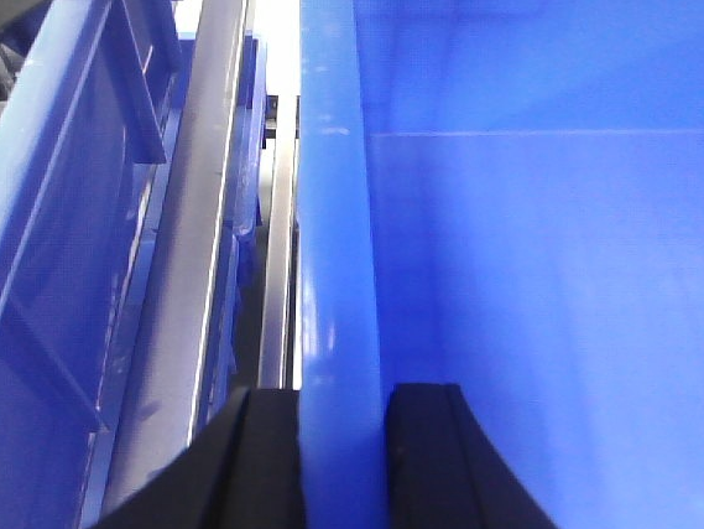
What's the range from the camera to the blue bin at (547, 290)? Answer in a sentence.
The blue bin at (547, 290) sits 11.8 inches from the camera.
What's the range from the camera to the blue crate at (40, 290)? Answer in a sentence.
The blue crate at (40, 290) sits 8.3 inches from the camera.
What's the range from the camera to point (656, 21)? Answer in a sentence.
Point (656, 21) sits 11.1 inches from the camera.
